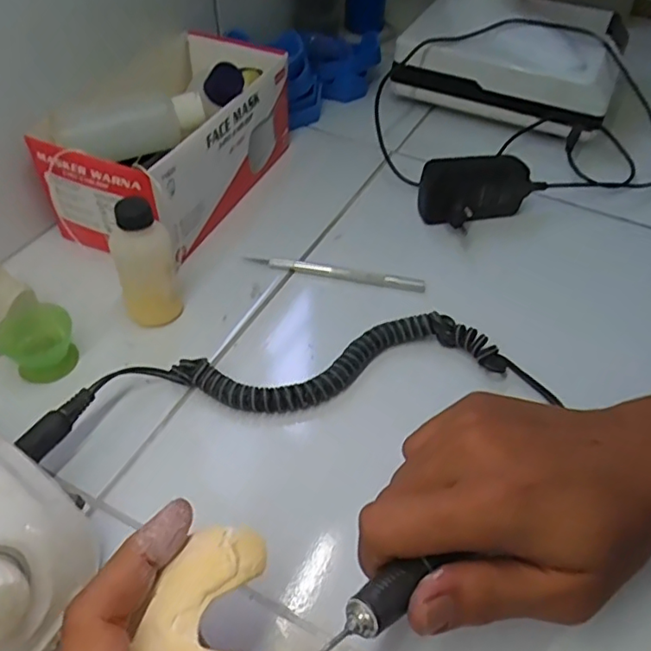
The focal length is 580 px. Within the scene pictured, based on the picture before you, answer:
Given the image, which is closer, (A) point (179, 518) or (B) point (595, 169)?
(A) point (179, 518)

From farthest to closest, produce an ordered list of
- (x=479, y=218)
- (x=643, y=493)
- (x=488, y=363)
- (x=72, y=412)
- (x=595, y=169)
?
(x=595, y=169)
(x=479, y=218)
(x=488, y=363)
(x=72, y=412)
(x=643, y=493)

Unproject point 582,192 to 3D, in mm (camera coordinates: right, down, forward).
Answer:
(218, -113, 489)

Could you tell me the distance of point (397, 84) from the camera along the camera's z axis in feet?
1.969

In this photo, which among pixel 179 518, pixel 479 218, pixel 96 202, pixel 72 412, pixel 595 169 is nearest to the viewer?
pixel 179 518

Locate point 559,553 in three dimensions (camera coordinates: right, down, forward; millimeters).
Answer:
(89, 87, 221)

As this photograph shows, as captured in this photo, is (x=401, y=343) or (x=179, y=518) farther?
(x=401, y=343)

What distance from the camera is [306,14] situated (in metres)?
0.639

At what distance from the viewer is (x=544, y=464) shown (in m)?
0.235

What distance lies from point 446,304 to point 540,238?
0.119m

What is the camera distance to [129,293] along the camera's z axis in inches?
14.43

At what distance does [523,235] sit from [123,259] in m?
0.348

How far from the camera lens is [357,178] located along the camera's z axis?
60.2 centimetres

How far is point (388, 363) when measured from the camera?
373 mm

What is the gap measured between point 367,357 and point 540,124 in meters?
0.340

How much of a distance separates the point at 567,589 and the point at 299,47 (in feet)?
1.692

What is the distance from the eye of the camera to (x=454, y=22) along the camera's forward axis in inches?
24.30

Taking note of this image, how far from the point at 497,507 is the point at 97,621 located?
0.147 metres

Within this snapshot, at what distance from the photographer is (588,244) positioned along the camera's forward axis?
51.4cm

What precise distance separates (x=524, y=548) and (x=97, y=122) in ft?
1.169

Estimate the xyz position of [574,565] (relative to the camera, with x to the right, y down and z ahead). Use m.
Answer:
(0.096, 0.092, 0.221)

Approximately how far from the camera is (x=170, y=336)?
38.9cm

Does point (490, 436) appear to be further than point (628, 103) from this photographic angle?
No
